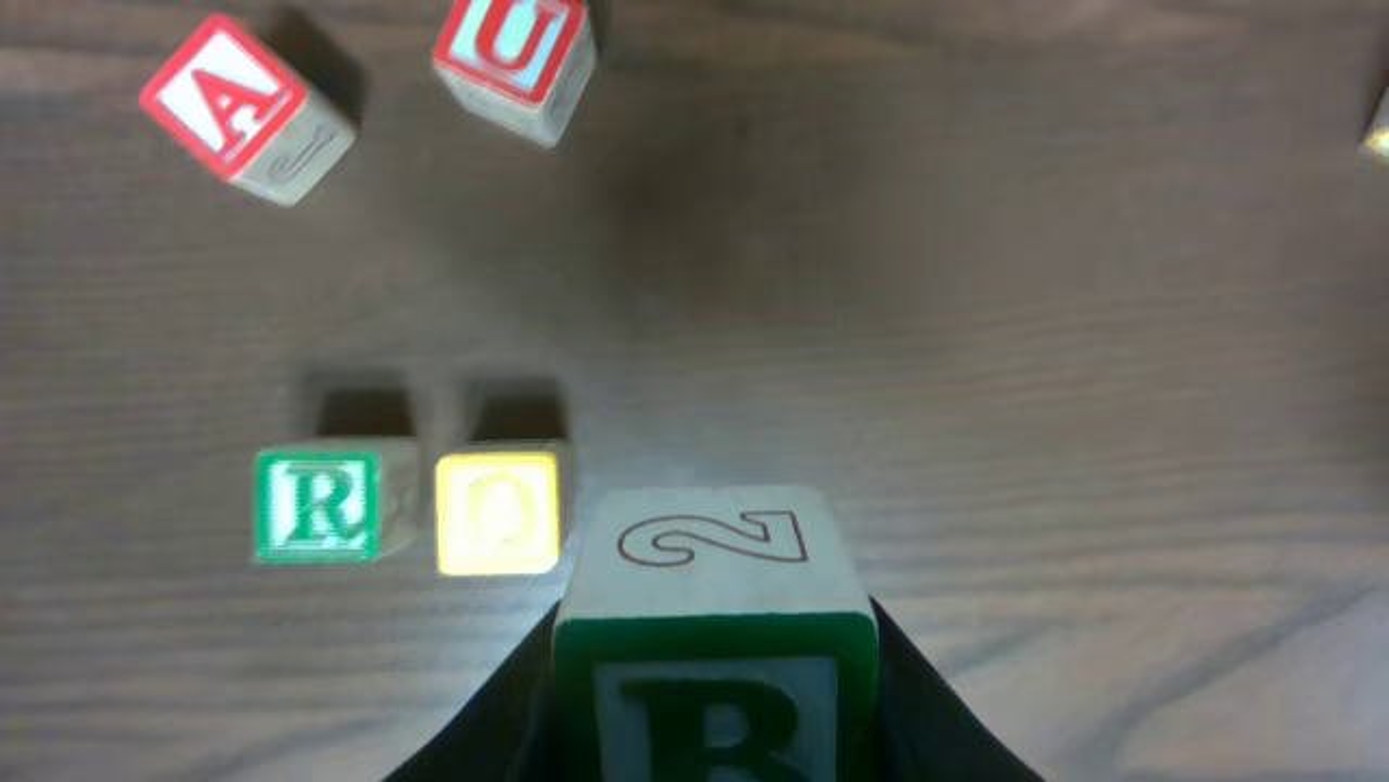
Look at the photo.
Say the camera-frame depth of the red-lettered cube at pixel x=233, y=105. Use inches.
6.6
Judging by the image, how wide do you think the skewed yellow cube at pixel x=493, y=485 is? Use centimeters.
3.1
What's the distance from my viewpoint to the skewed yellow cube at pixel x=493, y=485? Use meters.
0.177
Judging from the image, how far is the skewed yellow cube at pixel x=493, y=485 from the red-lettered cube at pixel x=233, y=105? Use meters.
0.111
